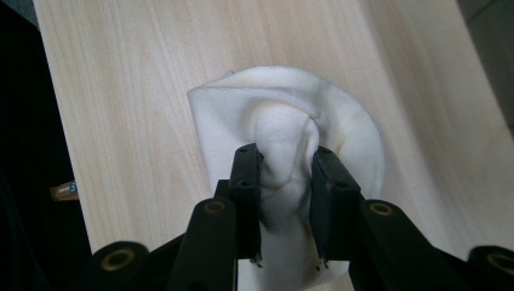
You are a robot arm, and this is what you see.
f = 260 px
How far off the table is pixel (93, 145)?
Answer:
0.0 centimetres.
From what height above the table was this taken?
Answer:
15.5 centimetres.
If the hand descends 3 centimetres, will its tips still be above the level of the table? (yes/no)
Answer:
Yes.
